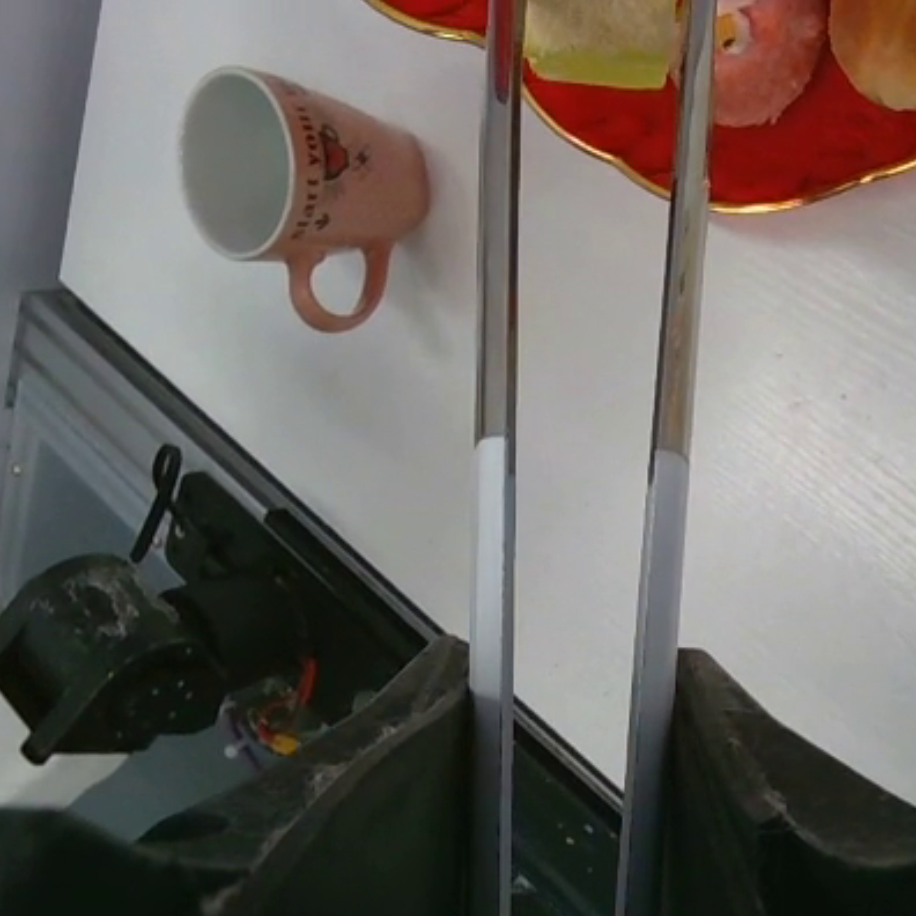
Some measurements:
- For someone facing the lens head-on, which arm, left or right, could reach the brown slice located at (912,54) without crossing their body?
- Left
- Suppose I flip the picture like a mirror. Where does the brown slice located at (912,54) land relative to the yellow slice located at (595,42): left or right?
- Left
